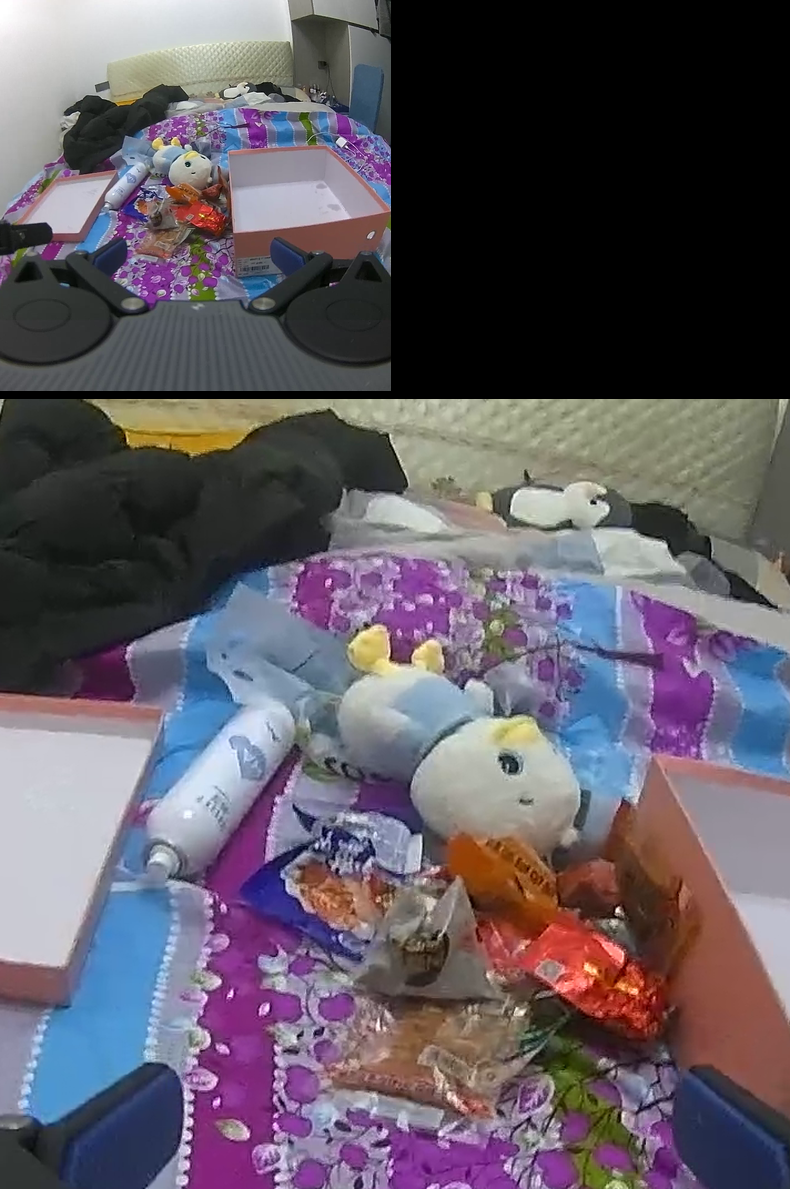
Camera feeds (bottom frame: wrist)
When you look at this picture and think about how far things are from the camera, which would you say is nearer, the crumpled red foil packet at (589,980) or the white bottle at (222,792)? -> That would be the crumpled red foil packet.
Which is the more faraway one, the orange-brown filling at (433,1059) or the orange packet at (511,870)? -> My answer is the orange packet.
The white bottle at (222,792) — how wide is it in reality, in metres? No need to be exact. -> My estimate is 0.06 metres.
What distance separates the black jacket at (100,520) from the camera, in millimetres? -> Estimated at 830 millimetres.
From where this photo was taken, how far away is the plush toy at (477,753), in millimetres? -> The depth is 635 millimetres.
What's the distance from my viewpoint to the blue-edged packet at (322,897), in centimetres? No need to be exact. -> It's 58 centimetres away.
